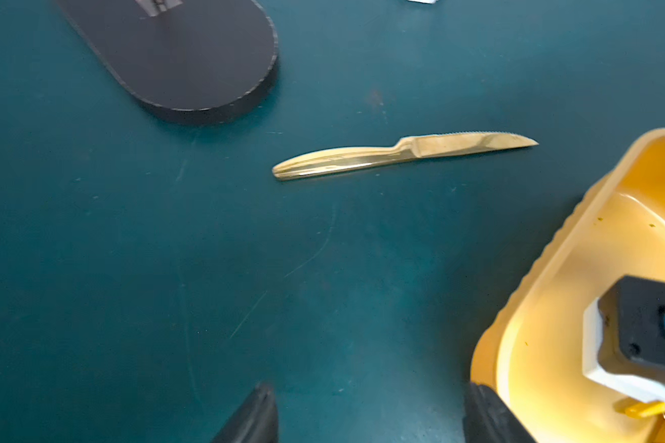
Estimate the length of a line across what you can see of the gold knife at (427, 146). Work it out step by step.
Physical size ≈ 20.3 cm
Opposite edges: (273, 168), (518, 134)
Size in the image = sqrt((518 - 273)^2 + (168 - 134)^2) = 247 px
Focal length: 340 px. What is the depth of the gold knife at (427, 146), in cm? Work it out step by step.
Depth = focal length * physical size / size in the image = 340 * 20.3 / 247 = 27.9 cm
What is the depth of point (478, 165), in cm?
27.7
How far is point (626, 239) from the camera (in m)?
0.27
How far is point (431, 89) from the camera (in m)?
0.30
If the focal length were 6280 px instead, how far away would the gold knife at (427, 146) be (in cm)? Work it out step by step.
Depth = focal length * physical size / size in the image = 6280 * 20.3 / 247 = 516.1 cm
